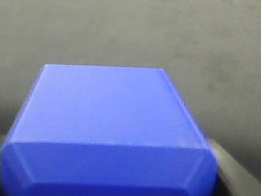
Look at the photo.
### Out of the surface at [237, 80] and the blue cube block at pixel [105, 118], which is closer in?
The blue cube block at pixel [105, 118]

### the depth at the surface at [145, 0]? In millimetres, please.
804 mm

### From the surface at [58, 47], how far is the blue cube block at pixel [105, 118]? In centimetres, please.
55 cm

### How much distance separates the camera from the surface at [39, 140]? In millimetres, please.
94 mm

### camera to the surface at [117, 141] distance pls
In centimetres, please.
9 cm

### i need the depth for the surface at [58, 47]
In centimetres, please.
64 cm

